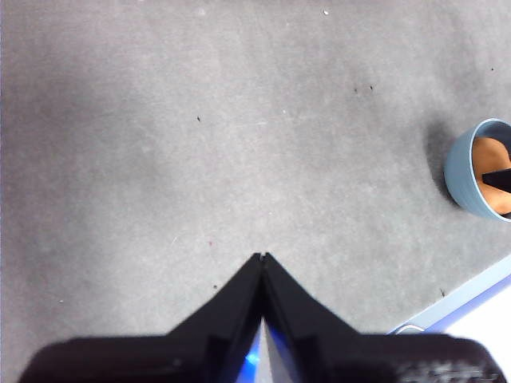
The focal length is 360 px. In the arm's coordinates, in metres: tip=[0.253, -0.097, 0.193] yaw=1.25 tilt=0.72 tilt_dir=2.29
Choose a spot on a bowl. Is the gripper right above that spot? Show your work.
Bowl: at (463, 171)
Where the gripper would land: (169, 282)
Offset right in the image ≈ 0.303 m
Offset up in the image ≈ 0.115 m
Image right, in the arm's axes = (cos(yaw), sin(yaw)) = (cos(1.25), sin(1.25)) = (0.315, 0.949)
Image up, in the arm's axes = (-sin(yaw), cos(yaw)) = (-0.949, 0.315)
Move = offset right · image right + offset up · image up = 0.303 · (0.315, 0.949) + 0.115 · (-0.949, 0.315) = (-0.014, 0.324) m
Goal = tip + move = (0.253, -0.097) + (-0.014, 0.324) = (0.239, 0.227) m
Distance to move = √((-0.014)² + 0.324²) = 0.324 m
Lined up (within 0.02 m)? 0.324 ≥ 0.02, so no
